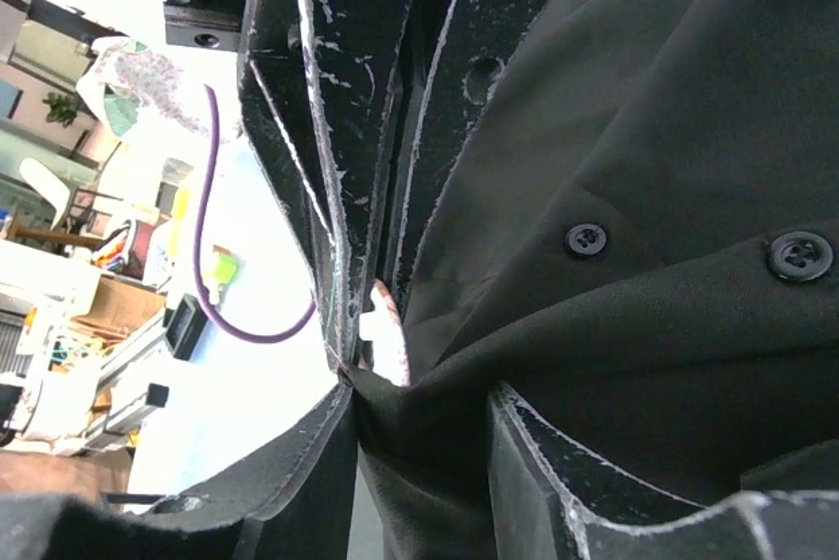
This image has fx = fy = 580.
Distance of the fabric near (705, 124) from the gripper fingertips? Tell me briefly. The fingertips are 150 mm from the fabric near (705, 124).
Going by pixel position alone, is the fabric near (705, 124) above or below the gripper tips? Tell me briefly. The fabric near (705, 124) appears above the gripper tips in the photo.
